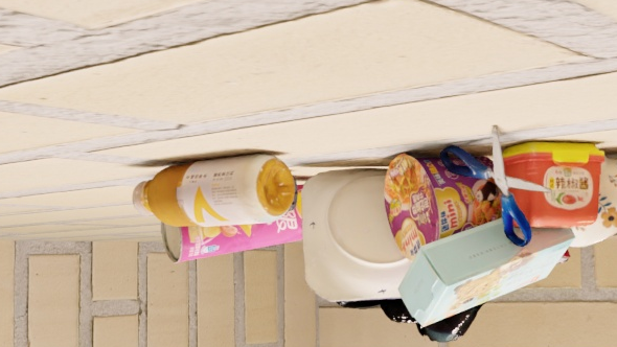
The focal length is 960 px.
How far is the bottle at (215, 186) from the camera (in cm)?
97.1
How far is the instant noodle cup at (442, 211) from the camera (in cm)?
98.0
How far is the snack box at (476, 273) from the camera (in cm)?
95.1
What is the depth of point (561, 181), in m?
0.889
